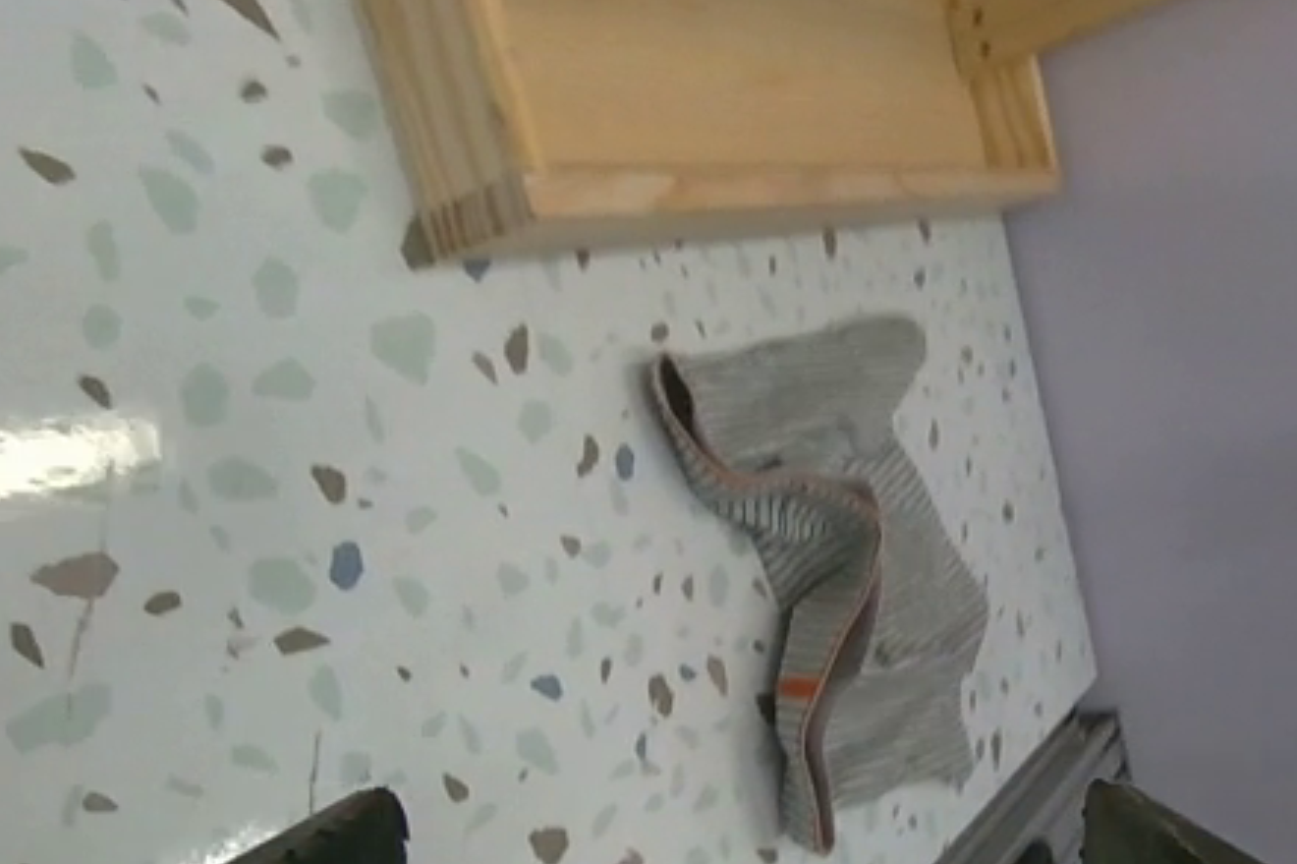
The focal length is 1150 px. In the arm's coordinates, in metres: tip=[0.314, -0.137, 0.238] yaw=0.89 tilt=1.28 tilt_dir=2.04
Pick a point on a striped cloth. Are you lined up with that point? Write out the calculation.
Striped cloth: at (779, 426)
Where the gripper would land if it went straight down: (4, 824)
Gap right in the picture ≈ 0.301 m
Gap up in the picture ≈ 0.197 m
Picture right, in the arm's axes = (cos(yaw), sin(yaw)) = (cos(0.89), sin(0.89)) = (0.629, 0.777)
Picture up, in the arm's axes = (-sin(yaw), cos(yaw)) = (-0.777, 0.629)
Move = gap right * picture right + gap up * picture up = 0.301 * (0.629, 0.777) + 0.197 * (-0.777, 0.629) = (0.036, 0.358) m
New position = tip + move = (0.314, -0.137) + (0.036, 0.358) = (0.350, 0.221) m
Length of the move = sqrt(0.036^2 + 0.358^2) = 0.360 m
Lined up (within 0.02 m)? 0.360 >= 0.02, so no
